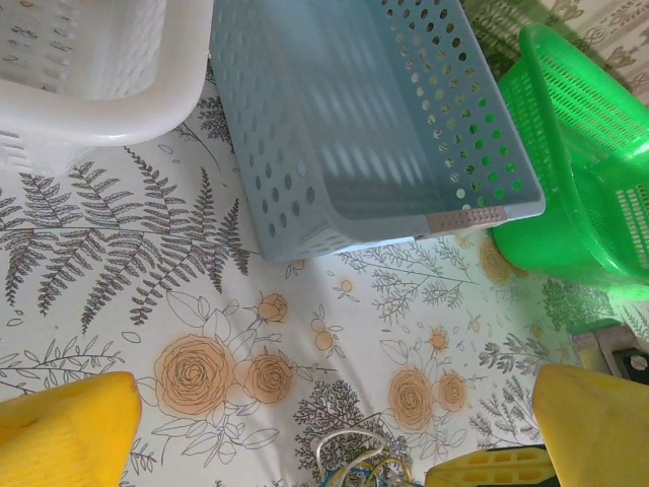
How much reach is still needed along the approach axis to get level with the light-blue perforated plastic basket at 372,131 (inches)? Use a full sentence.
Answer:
Moving straight along its axis, the tool tip reaches the level of the light-blue perforated plastic basket at 372,131 after 10.9 inches.
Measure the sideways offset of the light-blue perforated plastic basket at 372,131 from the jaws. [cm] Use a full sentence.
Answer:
In the left-right direction, the light-blue perforated plastic basket at 372,131 is displaced from the claw by 3.5 centimeters right.
